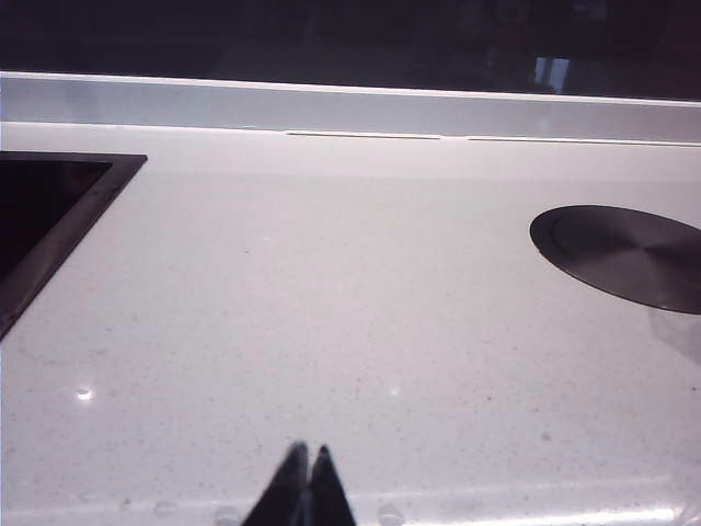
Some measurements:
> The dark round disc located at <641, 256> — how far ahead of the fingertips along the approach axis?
About 27.1 cm
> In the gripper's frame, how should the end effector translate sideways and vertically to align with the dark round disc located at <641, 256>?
Right by 21.9 cm and down by 9.9 cm
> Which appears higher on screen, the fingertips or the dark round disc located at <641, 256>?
The dark round disc located at <641, 256>
